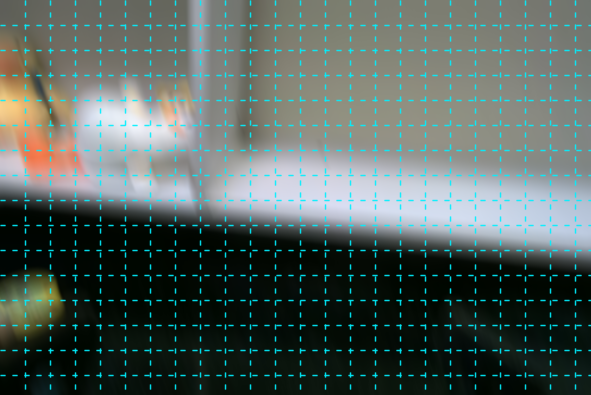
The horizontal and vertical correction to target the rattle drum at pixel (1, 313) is 21.3 centimeters to the left and 13.7 centimeters down.
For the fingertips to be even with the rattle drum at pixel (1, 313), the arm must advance 12.8 centimeters.
